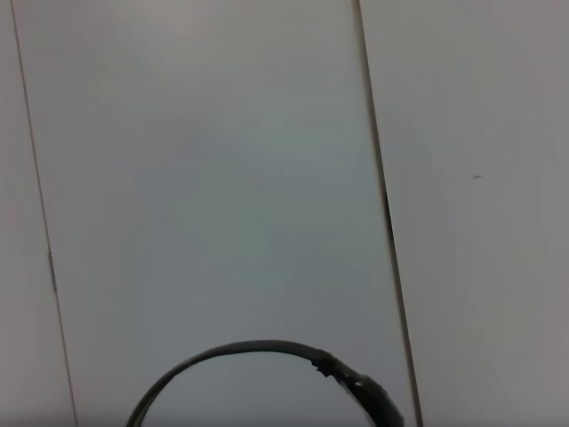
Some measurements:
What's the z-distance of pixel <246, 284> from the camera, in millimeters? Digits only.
522

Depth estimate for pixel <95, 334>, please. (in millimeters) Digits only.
599

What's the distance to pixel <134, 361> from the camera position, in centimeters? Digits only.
58.1

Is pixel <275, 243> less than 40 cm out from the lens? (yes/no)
no

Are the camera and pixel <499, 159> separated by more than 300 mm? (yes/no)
yes

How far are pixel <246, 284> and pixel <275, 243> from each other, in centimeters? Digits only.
5.1

